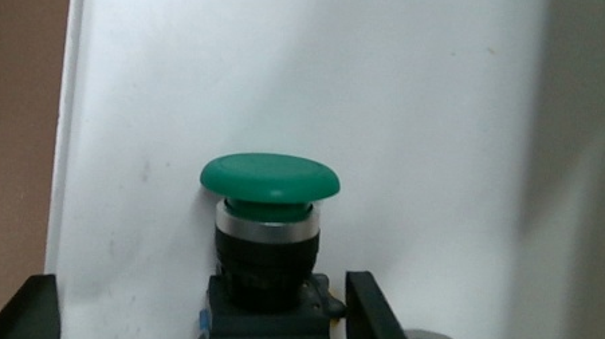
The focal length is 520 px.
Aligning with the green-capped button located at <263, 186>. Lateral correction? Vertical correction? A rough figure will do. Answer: right by 2 cm; up by 4 cm
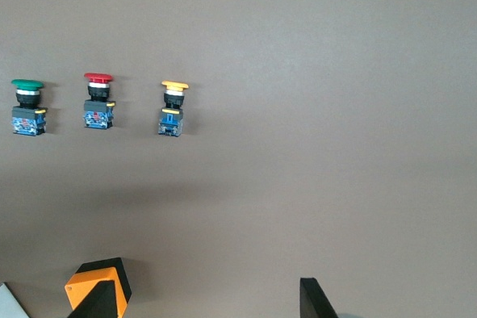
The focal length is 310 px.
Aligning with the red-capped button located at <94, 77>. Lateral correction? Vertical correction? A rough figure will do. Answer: left by 17 cm; up by 16 cm
